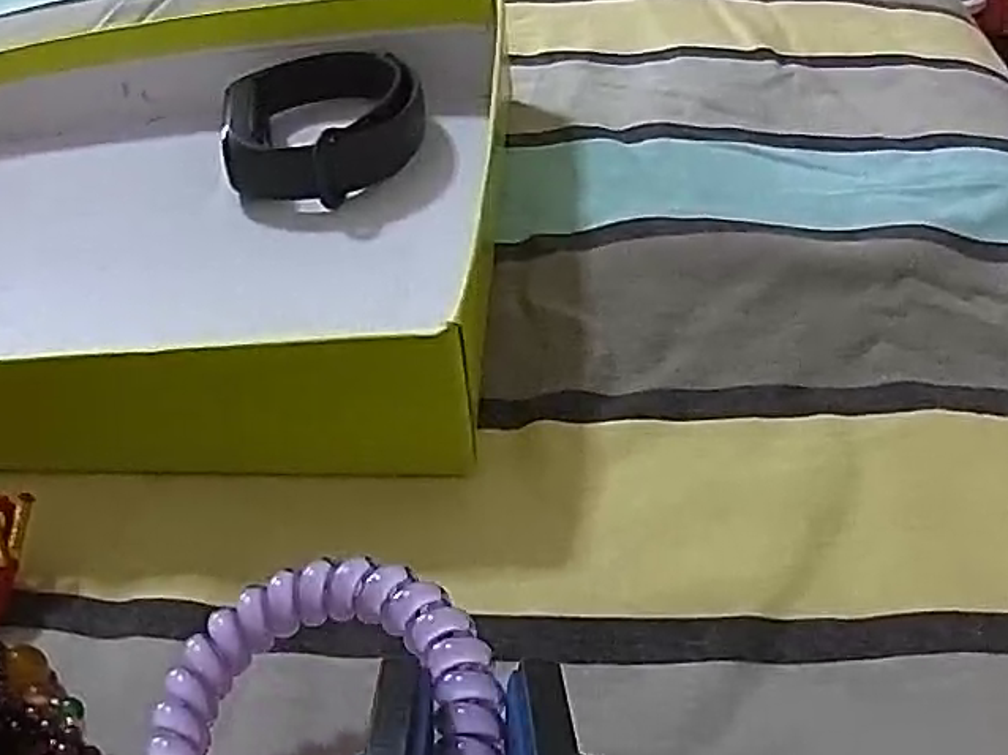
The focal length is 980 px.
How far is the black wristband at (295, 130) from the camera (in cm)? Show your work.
Real span ~ 5.1 cm
Edges: (225, 130), (424, 130)
Span in the image = 424 - 225 = 199 px
Distance from the camera = focal length * real span / span in the image = 980 * 5.1 / 199 = 25.1 cm
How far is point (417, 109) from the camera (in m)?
0.244
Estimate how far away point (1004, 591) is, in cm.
14.6
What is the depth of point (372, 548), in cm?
16.8
